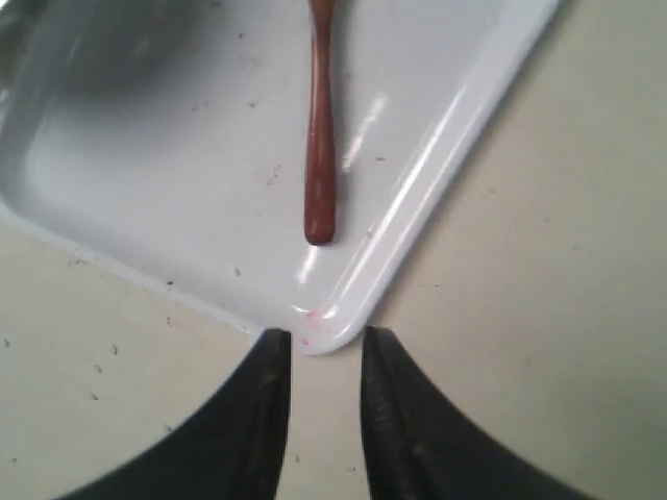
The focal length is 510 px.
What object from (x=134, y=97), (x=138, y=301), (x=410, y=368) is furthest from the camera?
(x=138, y=301)

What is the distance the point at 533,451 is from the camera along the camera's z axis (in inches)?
11.57

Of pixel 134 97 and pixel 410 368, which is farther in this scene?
pixel 134 97

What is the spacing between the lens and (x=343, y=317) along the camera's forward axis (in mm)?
263

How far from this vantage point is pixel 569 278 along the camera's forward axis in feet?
0.888

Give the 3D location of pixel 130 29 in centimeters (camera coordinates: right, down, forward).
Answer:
(-8.6, -8.5, 22.2)

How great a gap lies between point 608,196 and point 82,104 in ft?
0.834

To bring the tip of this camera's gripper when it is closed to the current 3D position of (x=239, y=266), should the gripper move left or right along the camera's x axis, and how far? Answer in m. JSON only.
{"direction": "left", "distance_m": 0.045}

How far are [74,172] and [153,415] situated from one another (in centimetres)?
13.0

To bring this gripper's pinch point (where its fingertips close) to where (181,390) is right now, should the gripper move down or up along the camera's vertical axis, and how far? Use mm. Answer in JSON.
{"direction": "down", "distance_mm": 52}

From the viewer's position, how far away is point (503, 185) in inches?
10.04

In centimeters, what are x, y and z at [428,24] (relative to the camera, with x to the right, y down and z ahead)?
(4.3, -9.1, 23.0)

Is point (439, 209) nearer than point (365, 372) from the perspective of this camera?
No

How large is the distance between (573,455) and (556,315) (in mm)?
88

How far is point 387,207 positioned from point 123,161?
0.412 feet

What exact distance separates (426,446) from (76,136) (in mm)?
219

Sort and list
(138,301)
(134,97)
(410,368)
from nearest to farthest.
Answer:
(410,368)
(134,97)
(138,301)

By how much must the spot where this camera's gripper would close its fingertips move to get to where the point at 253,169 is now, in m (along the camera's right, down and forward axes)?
(-0.036, -0.060, 0.122)

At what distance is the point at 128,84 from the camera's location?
228 millimetres

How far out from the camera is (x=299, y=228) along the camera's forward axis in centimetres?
25.2

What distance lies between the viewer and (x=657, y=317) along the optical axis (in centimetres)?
28.1

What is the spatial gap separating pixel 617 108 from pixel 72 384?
30.3cm

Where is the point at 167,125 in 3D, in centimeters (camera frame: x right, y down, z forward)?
(-7.5, -4.7, 23.4)

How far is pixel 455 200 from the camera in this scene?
0.255 meters

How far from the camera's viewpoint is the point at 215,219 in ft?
0.812

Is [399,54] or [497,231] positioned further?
[497,231]

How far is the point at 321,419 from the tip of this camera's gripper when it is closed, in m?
0.174
